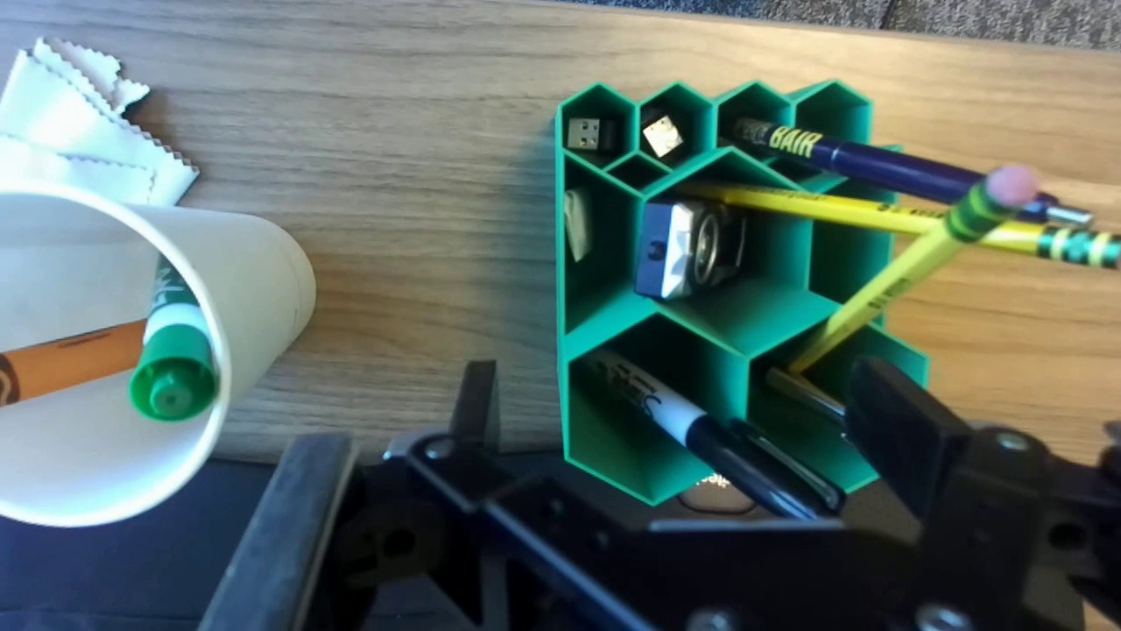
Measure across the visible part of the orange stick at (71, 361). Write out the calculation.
Real size ≈ 1.4 cm
Opposite edges: (66, 339), (77, 385)
Size in the image = √((77 - 66)² + (385 - 339)²) = 47 px
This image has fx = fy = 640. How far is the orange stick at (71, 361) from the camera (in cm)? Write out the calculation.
Depth = focal length · real size / size in the image = 640 · 1.4 / 47 = 19.1 cm
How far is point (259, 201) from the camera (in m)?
0.259
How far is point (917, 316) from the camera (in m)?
0.272
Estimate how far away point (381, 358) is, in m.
0.272
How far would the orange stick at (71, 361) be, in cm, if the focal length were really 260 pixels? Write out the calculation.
Depth = focal length · real size / size in the image = 260 · 1.4 / 47 = 7.7 cm
